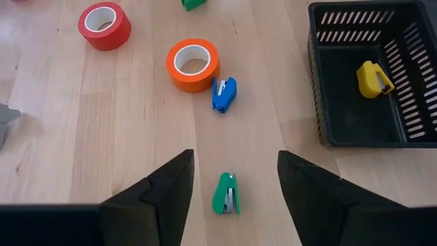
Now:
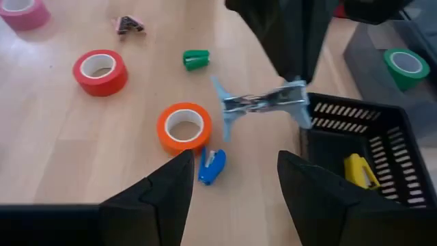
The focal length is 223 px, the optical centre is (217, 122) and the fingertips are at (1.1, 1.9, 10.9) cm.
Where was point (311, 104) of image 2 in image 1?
[317, 17]
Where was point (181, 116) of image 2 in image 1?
[188, 52]
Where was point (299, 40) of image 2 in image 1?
out of view
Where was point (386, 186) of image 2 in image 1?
[402, 87]
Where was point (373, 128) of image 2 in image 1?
[388, 32]
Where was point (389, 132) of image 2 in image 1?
[405, 31]
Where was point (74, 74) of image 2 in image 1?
[81, 30]
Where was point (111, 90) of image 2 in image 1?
[117, 42]
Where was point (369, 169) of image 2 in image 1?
[383, 74]
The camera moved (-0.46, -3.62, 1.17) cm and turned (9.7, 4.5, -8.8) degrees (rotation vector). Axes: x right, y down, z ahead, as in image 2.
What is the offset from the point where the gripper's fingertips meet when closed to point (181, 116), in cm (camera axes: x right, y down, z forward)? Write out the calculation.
Same point in image 1: (188, 52)
Lens distortion: small
With the camera's turn undone = (188, 52) rotated by (-9.7, -4.5, 8.8) degrees = (179, 86)
Disparity in y = 86 - 116 = -30 px
Pixels from centre = 86 - 122 = -36 px
Depth = (focal length × move down - pixels from centre × move ahead) / disparity = (223 × (-3.62) - (-36) × 1.17) / (-30) = (-807.26 - (-42.12)) / (-30) = -765.14 / (-30) = 25.5 cm
Right of the camera = (x - centre x) × depth / focal length = (181 - 217) × 25.5 / 223 = -4.1 cm
Down from the camera = (y - centre y) × depth / focal length = (116 - 122) × 25.5 / 223 = -0.7 cm
Offset = (right, down, depth) - fingertips = (-4.1, -0.7, 25.5) - (1.1, 1.9, 10.9) = (-5.2, -2.6, 14.6) cm
Between the fingers? no
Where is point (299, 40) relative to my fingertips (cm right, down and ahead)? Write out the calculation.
Same point in image 1: out of view, so can't triangulate
Depth by eye ≈ 11.5 cm
Right of the camera = (x - centre x) × depth / focal length = (299 - 217) × 11.5 / 223 = 4.2 cm
Down from the camera = (y - centre y) × depth / focal length = (40 - 122) × 11.5 / 223 = -4.2 cm
Offset = (right, down, depth) - fingertips = (4.2, -4.2, 11.5) - (1.1, 1.9, 10.9) = (3.1, -6.1, 0.6) cm
Between the fingers? no
